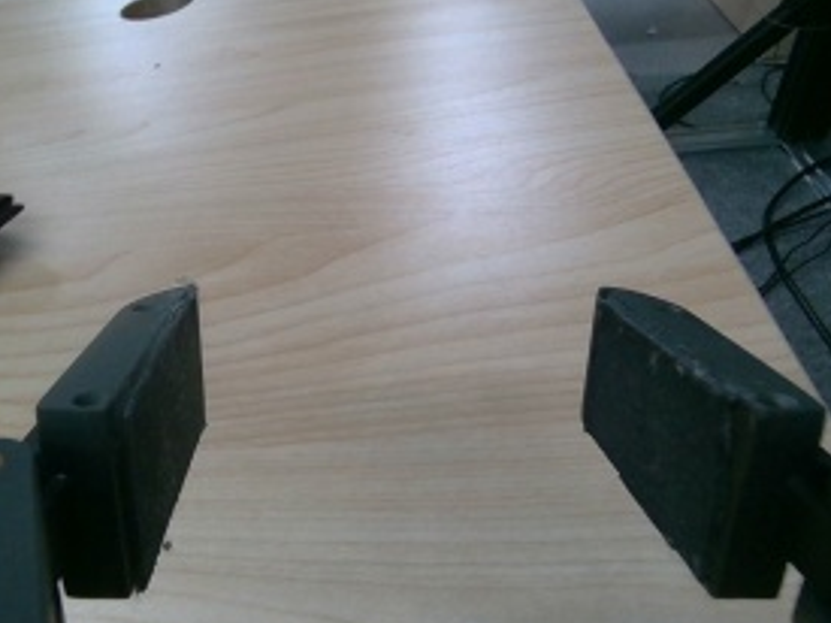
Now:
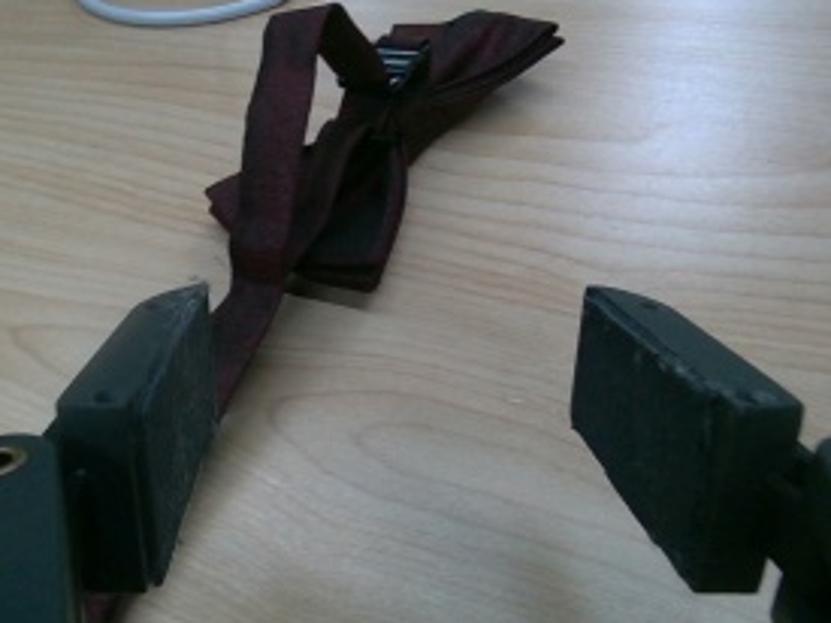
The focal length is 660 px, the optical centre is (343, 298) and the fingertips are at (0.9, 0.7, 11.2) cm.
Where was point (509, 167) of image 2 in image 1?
out of view
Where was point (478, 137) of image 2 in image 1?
out of view
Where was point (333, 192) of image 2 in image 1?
out of view
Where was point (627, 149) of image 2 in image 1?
[79, 286]
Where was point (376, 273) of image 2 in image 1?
out of view
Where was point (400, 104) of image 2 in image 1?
out of view
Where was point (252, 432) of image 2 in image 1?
out of view
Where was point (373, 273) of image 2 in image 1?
out of view
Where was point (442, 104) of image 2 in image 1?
out of view
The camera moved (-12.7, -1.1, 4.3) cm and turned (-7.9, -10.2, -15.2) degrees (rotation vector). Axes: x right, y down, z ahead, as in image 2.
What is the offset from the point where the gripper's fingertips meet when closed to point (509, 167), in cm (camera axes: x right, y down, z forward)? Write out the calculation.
In image 1: out of view, so can't triangulate
Depth by eye ≈ 19.4 cm
Right of the camera = (x - centre x) * depth / focal length = (509 - 343) * 19.4 / 660 = 4.9 cm
Down from the camera = (y - centre y) * depth / focal length = (167 - 298) * 19.4 / 660 = -3.9 cm
From the fingertips = (right, down, depth) - fingertips = (4.9, -3.9, 19.4) - (0.9, 0.7, 11.2) = (4.0, -4.6, 8.2) cm
Is that point where the fingertips would close? no
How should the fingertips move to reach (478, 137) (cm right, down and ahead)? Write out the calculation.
In image 1: out of view, so can't triangulate
Depth by eye ≈ 20.5 cm
Right of the camera = (x - centre x) * depth / focal length = (478 - 343) * 20.5 / 660 = 4.2 cm
Down from the camera = (y - centre y) * depth / focal length = (137 - 298) * 20.5 / 660 = -5.0 cm
From the fingertips = (right, down, depth) - fingertips = (4.2, -5.0, 20.5) - (0.9, 0.7, 11.2) = (3.3, -5.7, 9.3) cm
Is that point where the fingertips would close? no
